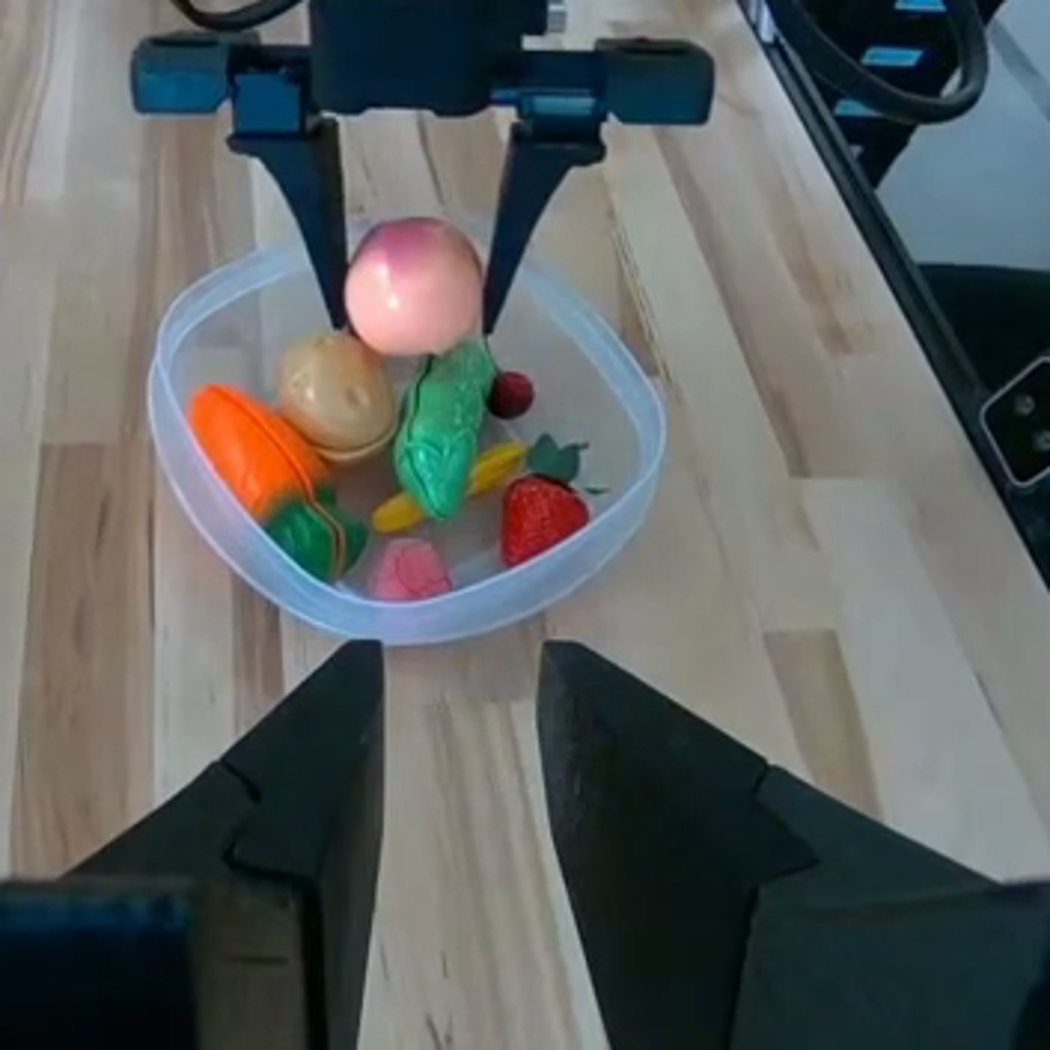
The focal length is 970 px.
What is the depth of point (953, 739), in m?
0.359
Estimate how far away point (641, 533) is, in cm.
39.2
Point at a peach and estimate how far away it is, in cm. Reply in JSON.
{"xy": [414, 284], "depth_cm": 32.5}
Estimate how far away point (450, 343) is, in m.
0.338
